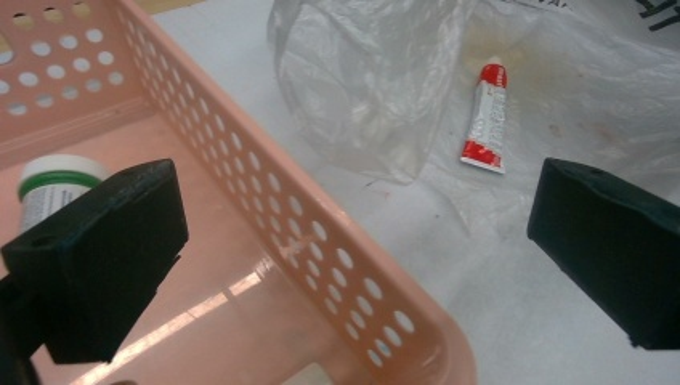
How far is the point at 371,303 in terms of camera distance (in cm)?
13.0

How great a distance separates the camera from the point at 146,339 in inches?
6.59

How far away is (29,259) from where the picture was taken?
0.051 metres

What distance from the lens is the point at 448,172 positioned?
0.251 meters

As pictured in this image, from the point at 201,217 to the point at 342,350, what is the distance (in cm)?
11.2

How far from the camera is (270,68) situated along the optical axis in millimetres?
304

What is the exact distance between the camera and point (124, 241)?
0.208 feet

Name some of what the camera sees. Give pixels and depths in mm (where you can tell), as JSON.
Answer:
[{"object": "clear plastic bag", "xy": [377, 72]}, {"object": "counter", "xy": [499, 321], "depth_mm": 190}]

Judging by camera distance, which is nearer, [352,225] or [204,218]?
[352,225]

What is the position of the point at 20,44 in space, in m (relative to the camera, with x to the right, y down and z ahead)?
(-0.187, -0.087, 0.202)

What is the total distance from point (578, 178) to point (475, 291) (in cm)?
14.6

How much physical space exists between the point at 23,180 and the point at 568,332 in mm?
296

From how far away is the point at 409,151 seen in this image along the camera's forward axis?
15.6 centimetres

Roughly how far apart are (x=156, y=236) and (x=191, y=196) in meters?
0.156

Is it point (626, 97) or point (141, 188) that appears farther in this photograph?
point (626, 97)

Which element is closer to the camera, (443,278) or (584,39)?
(443,278)

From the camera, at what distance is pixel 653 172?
268 millimetres

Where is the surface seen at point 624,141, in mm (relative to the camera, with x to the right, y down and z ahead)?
(236, -42, 287)
